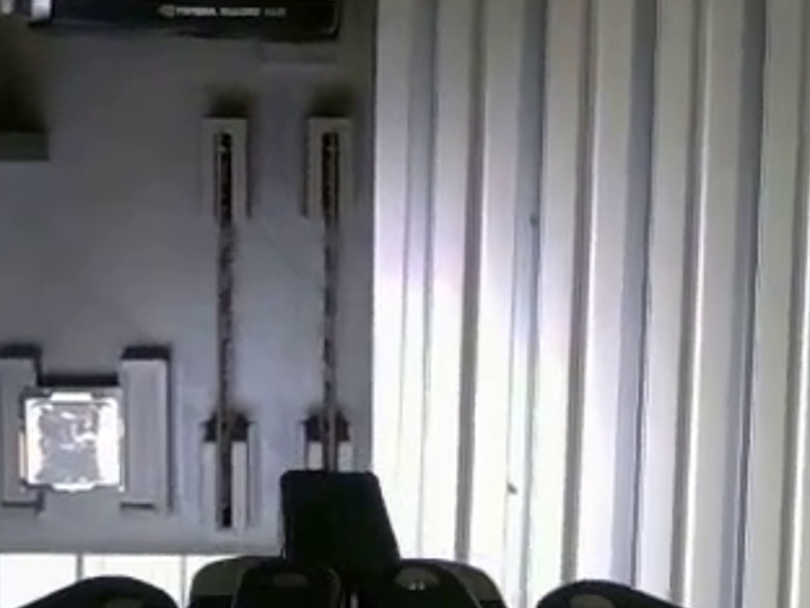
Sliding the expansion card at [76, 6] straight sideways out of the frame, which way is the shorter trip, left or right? left
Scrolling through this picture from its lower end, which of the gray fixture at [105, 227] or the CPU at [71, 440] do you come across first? the CPU
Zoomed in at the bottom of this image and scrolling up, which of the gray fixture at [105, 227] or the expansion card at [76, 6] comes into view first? the gray fixture
